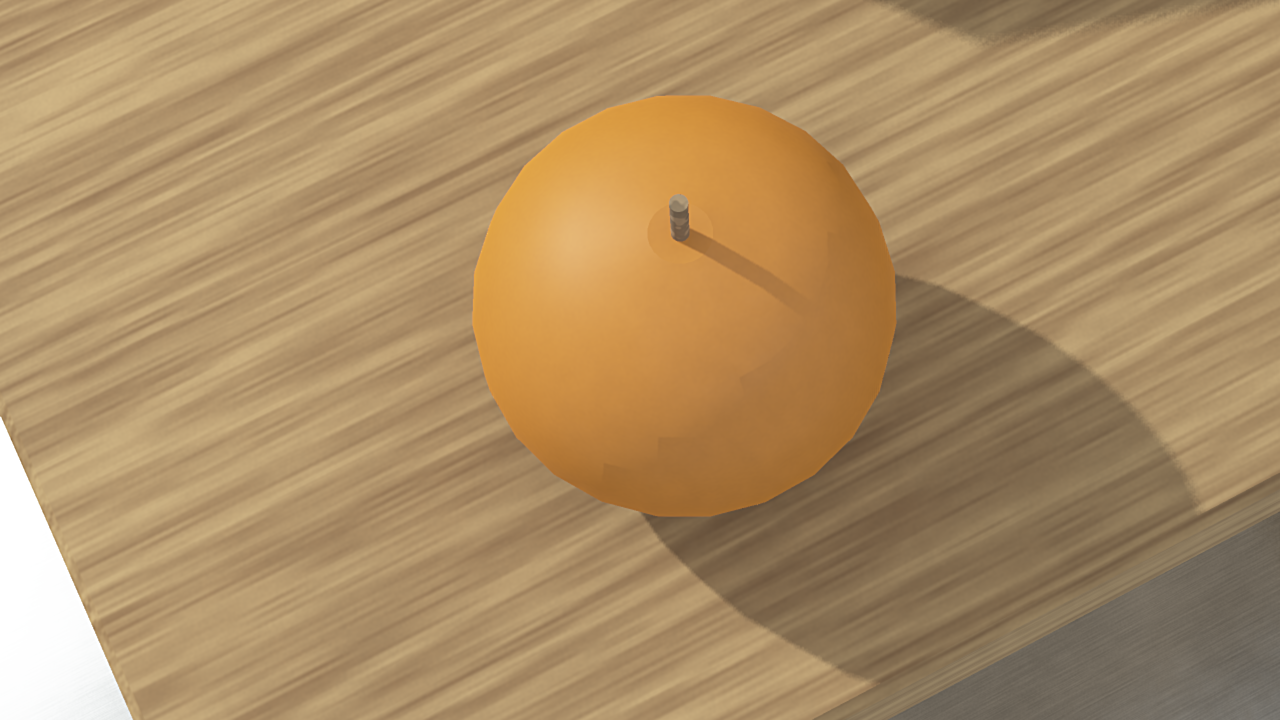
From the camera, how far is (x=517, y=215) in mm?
302

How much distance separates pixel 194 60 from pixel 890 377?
12.8 centimetres

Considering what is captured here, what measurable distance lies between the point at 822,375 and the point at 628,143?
4.1 cm

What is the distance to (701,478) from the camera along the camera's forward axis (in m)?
0.298

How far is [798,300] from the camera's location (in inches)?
11.46

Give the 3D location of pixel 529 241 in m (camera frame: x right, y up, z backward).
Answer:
(-0.015, 0.016, -0.298)

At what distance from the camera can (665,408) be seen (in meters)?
0.291

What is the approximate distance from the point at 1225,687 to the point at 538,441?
0.813 metres

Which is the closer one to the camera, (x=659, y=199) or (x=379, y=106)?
(x=659, y=199)

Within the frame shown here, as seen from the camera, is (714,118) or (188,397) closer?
(714,118)

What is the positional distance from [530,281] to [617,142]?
2.3cm

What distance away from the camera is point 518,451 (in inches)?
13.40

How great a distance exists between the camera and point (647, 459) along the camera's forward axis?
0.296 meters

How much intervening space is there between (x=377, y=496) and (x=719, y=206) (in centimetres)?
8.1

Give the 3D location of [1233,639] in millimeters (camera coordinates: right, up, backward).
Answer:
(287, -135, -1055)

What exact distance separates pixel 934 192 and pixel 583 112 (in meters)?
0.059

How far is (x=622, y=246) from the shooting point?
29.1 centimetres

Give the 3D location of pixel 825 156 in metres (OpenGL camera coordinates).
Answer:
(0.026, 0.029, -0.307)

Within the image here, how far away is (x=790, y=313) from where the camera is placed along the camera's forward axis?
0.953ft

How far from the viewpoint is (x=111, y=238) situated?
35.5 centimetres

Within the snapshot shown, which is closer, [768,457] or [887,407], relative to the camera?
[768,457]
